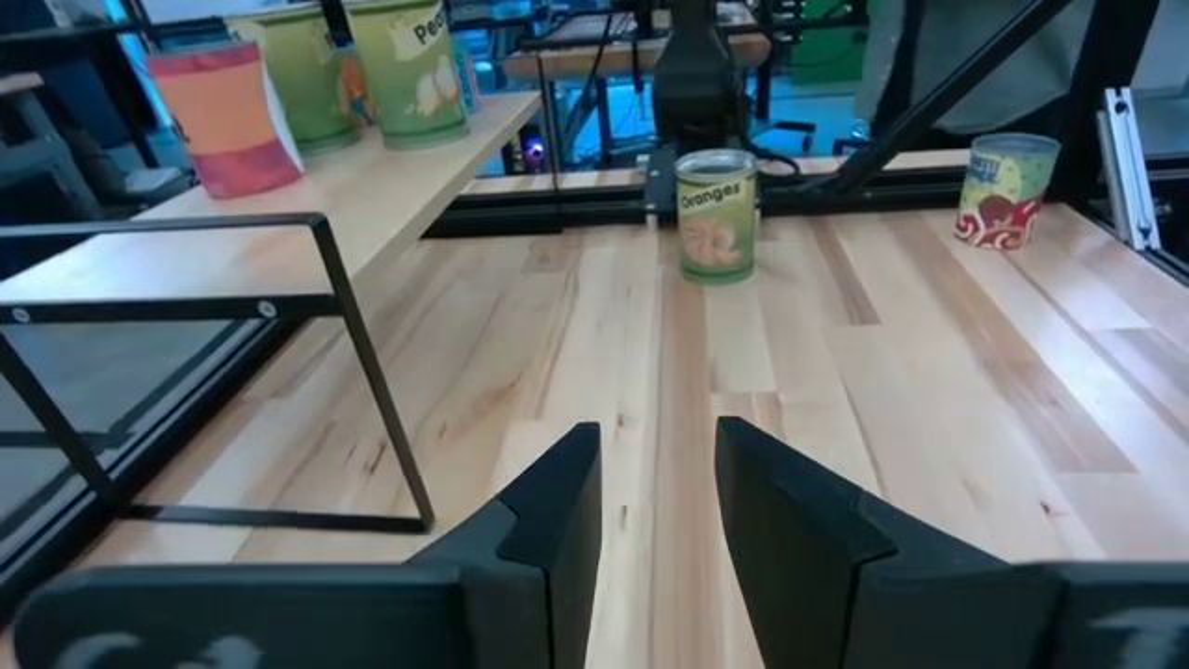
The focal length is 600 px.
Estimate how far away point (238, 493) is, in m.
0.367
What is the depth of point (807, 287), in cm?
50.8
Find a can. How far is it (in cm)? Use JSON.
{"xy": [716, 173], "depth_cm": 48.7}
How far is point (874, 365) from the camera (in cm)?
41.2
